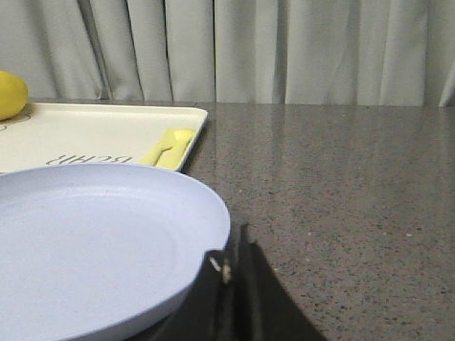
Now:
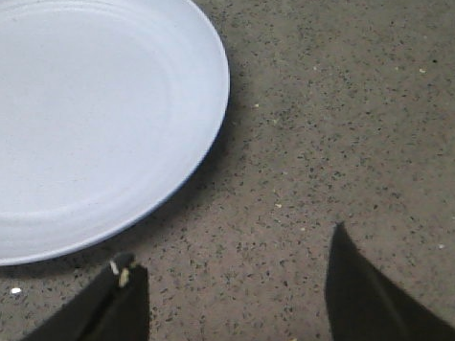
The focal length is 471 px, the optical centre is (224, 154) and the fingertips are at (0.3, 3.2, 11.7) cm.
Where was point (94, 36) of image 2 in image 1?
[111, 215]
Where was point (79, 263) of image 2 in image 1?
out of view
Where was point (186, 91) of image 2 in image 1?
[191, 245]
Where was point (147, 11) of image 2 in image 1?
[161, 195]
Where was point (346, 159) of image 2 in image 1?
[350, 296]
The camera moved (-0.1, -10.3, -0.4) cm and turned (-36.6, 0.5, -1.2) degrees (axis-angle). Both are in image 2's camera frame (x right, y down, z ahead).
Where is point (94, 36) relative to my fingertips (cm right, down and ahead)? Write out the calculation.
In image 1: (111, 215)
Lens distortion: small
With the camera's turn undone = (111, 215) rotated by (36.6, -0.5, 1.2) degrees = (93, -113)
Shift in y = -113 - 36 = -149 px
Pixels from centre = -113 - 154 = -267 px
Depth = (focal length * move down - pixels from centre * move ahead) / shift = (471 * (-10.3) - (-267) * (-0.4)) / (-149) = (-4851.3 - 106.8) / (-149) = -4958.1 / (-149) = 33.3 cm
Right of the camera = (x - centre x) * depth / focal length = (94 - 224) * 33.3 / 471 = -9.2 cm
Down from the camera = (y - centre y) * depth / focal length = (36 - 154) * 33.3 / 471 = -8.3 cm
Offset = (right, down, depth) - fingertips = (-9.2, -8.3, 33.3) - (0.3, 3.2, 11.7) = (-9.5, -11.5, 21.6) cm
Between the fingers? no
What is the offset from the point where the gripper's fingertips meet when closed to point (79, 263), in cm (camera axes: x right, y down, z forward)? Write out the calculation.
In image 1: out of view, so can't triangulate
Depth ≈ 24.5 cm
Right of the camera = (x - centre x) * depth / focal length = (79 - 224) * 24.5 / 471 = -7.5 cm
Down from the camera = (y - centre y) * depth / focal length = (263 - 154) * 24.5 / 471 = 5.7 cm
Offset = (right, down, depth) - fingertips = (-7.5, 5.7, 24.5) - (0.3, 3.2, 11.7) = (-7.8, 2.5, 12.8) cm
Between the fingers? no
